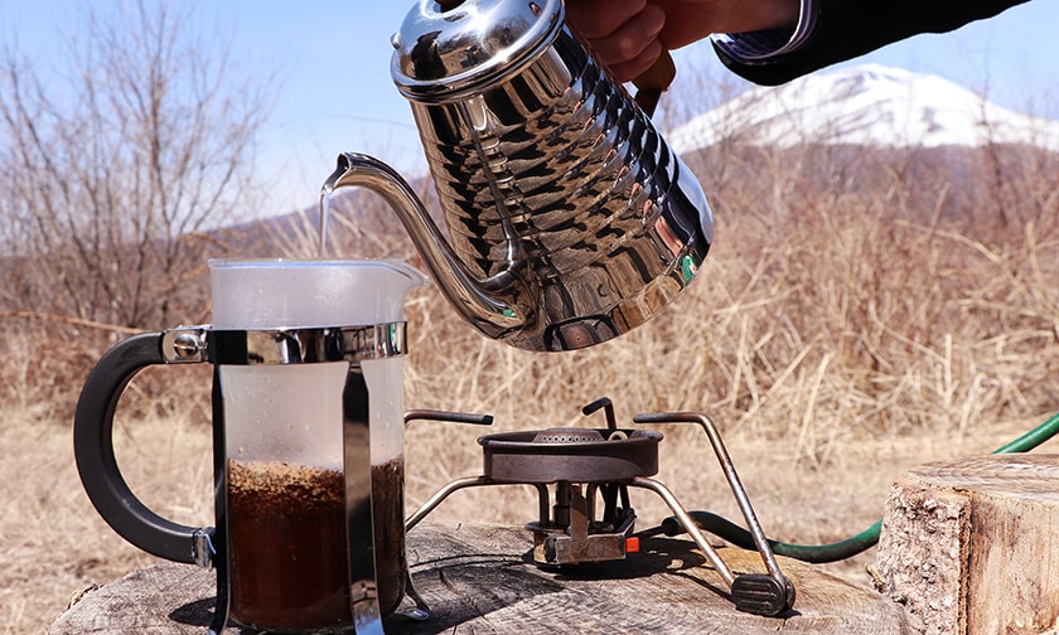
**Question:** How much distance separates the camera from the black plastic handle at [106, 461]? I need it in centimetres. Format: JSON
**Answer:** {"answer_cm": 79}

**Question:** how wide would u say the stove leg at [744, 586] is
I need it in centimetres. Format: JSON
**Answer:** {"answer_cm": 3}

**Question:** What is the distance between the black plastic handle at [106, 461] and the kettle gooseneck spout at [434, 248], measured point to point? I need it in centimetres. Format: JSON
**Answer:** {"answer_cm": 20}

